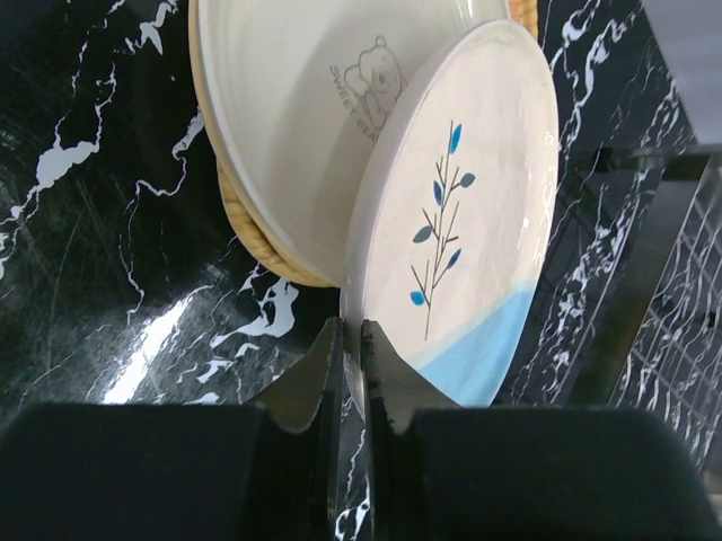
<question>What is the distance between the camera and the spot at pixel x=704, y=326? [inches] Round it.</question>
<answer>About 24 in.</answer>
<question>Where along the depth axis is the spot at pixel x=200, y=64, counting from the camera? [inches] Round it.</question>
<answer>About 6 in.</answer>
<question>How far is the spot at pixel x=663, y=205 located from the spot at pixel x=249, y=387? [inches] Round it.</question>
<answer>About 14 in.</answer>
